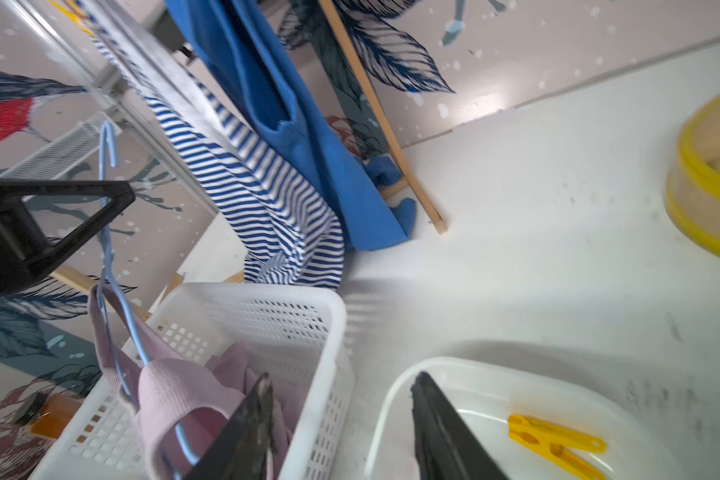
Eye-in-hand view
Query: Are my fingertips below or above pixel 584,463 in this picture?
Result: In the picture, the fingertips are above pixel 584,463.
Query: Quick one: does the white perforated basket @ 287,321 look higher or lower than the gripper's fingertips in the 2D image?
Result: In the 2D image, the white perforated basket @ 287,321 appears higher than the gripper's fingertips.
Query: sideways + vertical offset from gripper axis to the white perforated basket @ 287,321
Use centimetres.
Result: Move 6.5 centimeters left and 15.7 centimeters down.
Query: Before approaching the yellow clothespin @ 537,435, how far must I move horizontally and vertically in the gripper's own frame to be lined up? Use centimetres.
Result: Shift 13.9 centimeters right and 12.7 centimeters down.
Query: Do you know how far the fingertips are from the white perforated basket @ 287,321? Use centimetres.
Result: 25.5 centimeters, roughly.
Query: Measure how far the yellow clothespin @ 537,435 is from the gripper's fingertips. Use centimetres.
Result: My estimate: 19.6 centimeters.
